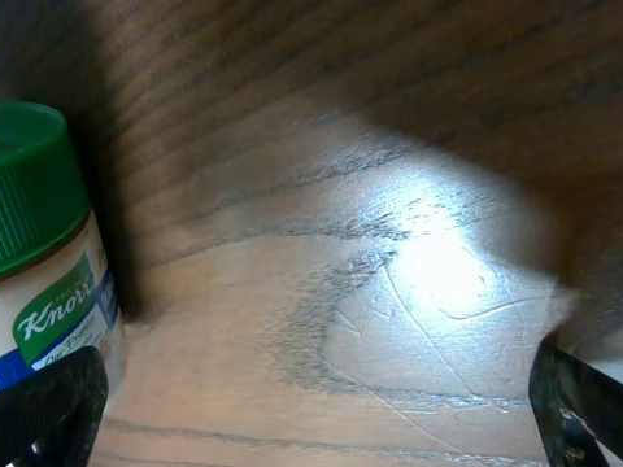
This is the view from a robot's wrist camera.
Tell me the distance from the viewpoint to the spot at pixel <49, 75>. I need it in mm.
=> 111 mm
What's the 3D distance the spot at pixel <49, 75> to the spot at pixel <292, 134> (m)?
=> 0.071 m
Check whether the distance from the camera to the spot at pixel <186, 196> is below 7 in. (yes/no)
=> Yes
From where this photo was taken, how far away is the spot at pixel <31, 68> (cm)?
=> 11.2 cm
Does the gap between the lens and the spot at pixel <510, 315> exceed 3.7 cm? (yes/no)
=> Yes
